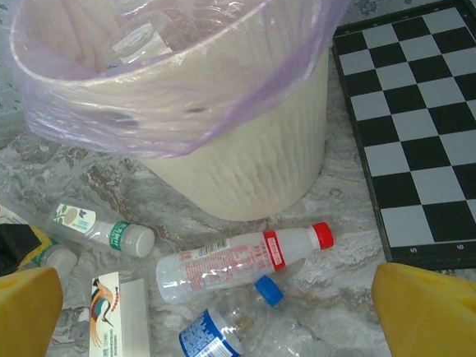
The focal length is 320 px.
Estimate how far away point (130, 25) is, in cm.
37.7
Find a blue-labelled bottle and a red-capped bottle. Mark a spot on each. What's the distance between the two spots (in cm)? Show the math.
Blue-labelled bottle: pixel (211, 335), depth ≈ 31.8 cm
Red-capped bottle: pixel (229, 262), depth ≈ 35.4 cm
Difference across the image ≈ 6.4 cm
Depth difference = 35.4 - 31.8 = 3.6 cm
Total distance = √(difference across the image² + depth difference²) = √(6.4² + 3.6²) = 7.3 cm
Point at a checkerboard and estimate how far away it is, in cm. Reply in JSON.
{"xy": [418, 119], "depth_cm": 37.7}
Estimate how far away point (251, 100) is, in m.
0.222
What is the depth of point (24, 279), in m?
0.081
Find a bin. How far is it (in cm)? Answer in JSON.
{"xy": [238, 169], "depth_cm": 29.7}
